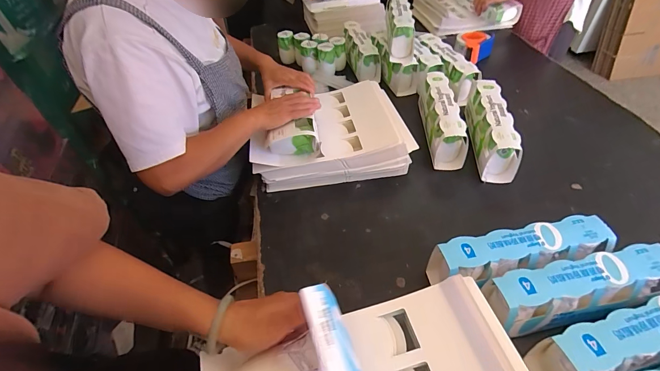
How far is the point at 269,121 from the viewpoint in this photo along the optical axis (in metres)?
0.649

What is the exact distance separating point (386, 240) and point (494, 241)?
0.186 m

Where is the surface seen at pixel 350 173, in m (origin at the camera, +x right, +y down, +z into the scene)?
(0.044, -0.025, 0.719)

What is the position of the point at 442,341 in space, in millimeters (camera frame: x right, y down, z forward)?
(132, 183, 389)

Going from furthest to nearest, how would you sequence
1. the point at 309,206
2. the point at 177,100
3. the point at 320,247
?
the point at 309,206 → the point at 320,247 → the point at 177,100

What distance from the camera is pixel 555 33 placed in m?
1.208

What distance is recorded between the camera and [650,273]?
0.460 metres

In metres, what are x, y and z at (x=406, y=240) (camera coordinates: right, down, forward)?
(0.144, 0.102, 0.619)

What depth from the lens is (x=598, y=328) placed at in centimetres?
41.5

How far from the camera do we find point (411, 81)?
3.105ft

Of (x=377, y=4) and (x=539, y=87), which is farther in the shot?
(x=377, y=4)

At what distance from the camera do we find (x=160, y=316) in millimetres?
353

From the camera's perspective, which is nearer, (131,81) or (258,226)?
(131,81)

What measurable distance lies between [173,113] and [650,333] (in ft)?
2.336

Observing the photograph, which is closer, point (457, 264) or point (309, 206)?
point (457, 264)

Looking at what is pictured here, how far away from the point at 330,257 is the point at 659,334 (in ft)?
1.481

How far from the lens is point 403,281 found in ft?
1.870

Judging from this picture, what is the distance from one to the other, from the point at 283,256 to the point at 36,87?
1114 millimetres

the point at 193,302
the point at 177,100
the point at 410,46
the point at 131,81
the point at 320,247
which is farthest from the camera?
the point at 410,46

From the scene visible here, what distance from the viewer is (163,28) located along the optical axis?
0.538 meters

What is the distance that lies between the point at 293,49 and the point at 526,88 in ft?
2.347

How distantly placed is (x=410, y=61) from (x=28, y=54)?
1.176m

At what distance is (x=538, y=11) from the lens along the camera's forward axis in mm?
1163
